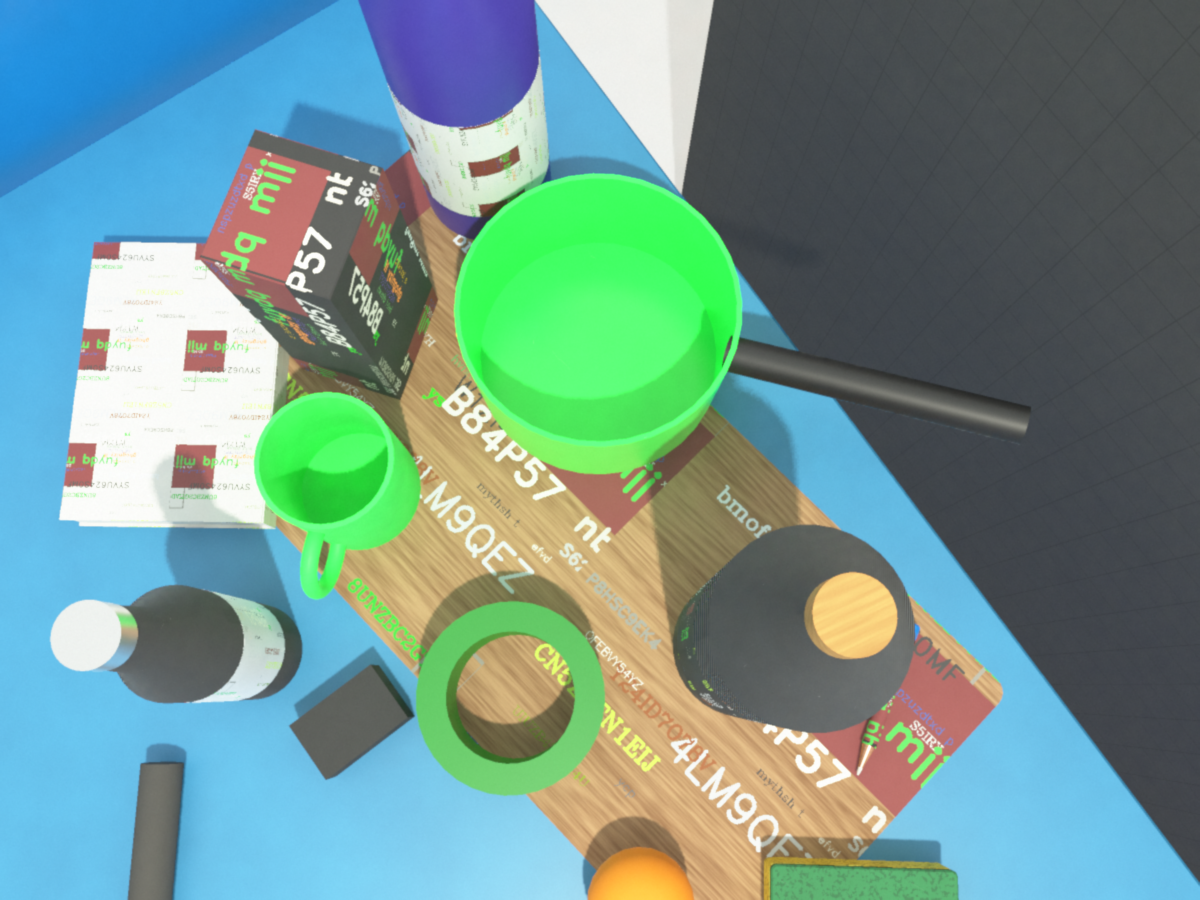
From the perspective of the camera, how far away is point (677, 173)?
1.712 metres

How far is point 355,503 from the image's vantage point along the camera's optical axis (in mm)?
699

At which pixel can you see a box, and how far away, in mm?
(324, 262), 534 mm

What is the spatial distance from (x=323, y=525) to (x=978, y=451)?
85.4 cm

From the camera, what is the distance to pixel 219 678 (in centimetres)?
55.0

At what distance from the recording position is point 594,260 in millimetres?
735

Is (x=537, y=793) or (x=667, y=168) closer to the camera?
(x=537, y=793)

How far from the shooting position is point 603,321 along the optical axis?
72.6 centimetres

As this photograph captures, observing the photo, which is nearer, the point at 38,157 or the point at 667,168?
the point at 38,157

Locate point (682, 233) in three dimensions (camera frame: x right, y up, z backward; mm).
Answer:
(52, 137, -677)

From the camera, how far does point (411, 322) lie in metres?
0.685

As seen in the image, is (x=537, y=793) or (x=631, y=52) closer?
(x=537, y=793)

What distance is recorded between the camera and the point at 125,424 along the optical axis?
686 mm

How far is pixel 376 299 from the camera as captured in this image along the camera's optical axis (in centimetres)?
60.1

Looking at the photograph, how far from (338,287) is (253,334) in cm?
18.9

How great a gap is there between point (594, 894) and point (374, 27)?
0.481 m

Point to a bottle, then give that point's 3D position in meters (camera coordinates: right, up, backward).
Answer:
[798, 632], at (0.075, -0.069, -0.404)

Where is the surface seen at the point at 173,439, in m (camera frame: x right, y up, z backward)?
(-0.273, 0.007, -0.684)

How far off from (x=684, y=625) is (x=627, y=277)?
0.841 feet
